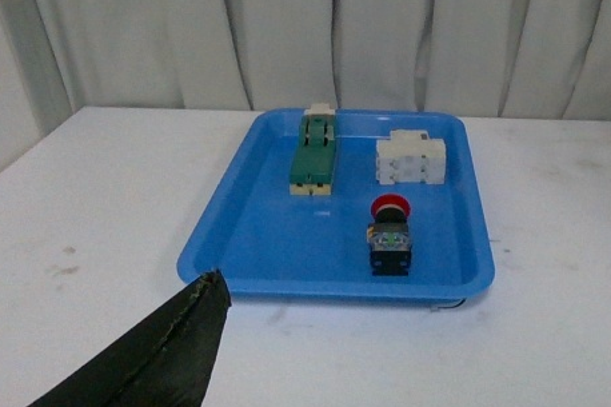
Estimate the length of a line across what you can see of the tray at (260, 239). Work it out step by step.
True size ≈ 25.9 cm
Edge pixels: (211, 198), (482, 211)
Size in the image = √((482 - 211)² + (211 - 198)²) = 271 px
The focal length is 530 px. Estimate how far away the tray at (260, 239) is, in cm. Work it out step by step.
Depth = focal length · true size / size in the image = 530 · 25.9 / 271 = 50.7 cm
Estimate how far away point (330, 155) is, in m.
0.59
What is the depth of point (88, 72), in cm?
70.5
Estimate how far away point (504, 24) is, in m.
0.65
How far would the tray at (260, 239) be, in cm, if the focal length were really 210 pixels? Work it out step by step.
Depth = focal length · true size / size in the image = 210 · 25.9 / 271 = 20.1 cm
